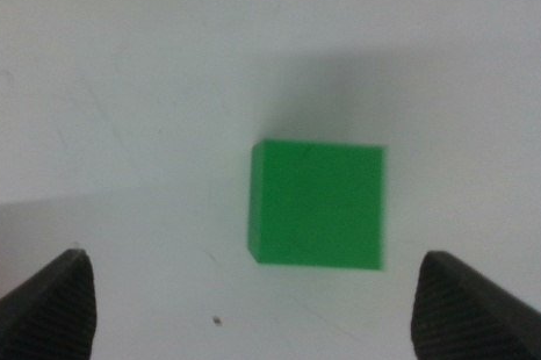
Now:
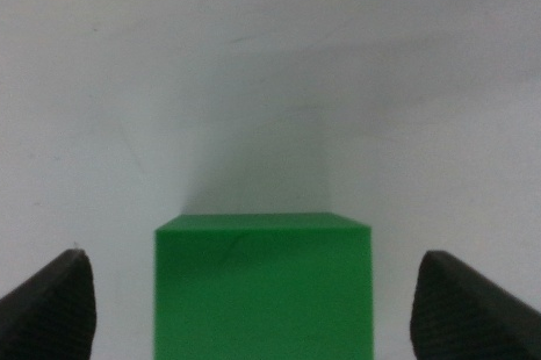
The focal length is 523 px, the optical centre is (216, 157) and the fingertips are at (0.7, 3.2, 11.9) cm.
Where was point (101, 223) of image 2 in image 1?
[202, 149]
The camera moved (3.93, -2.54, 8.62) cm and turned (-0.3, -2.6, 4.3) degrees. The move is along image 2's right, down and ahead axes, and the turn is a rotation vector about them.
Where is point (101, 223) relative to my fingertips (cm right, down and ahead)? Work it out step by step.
Match in image 1: (202, 149)
Lens distortion: small
With the camera's turn undone = (202, 149) rotated by (0.3, 2.6, -4.3) degrees = (225, 146)
Shift in x = 225 - 101 = 124 px
Pixels from centre = 225 - 216 = 9 px
Depth = (focal length * move right - pixels from centre * move ahead) / shift = (523 * 3.93 - 9 * 8.62) / 124 = (2055.39 - 77.58) / 124 = 1977.81 / 124 = 16.0 cm
Right of the camera = (x - centre x) * depth / focal length = (101 - 216) * 16.0 / 523 = -3.5 cm
Down from the camera = (y - centre y) * depth / focal length = (223 - 157) * 16.0 / 523 = 2.0 cm
Offset = (right, down, depth) - fingertips = (-3.5, 2.0, 16.0) - (0.7, 3.2, 11.9) = (-4.2, -1.2, 4.1) cm
Would closing now pinch that exact spot? no
